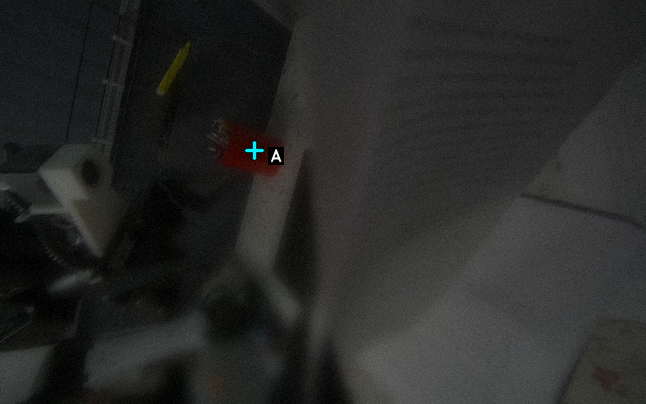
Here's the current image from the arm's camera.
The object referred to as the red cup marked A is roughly 0.147 meters long.
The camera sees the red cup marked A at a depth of 0.571 meters.
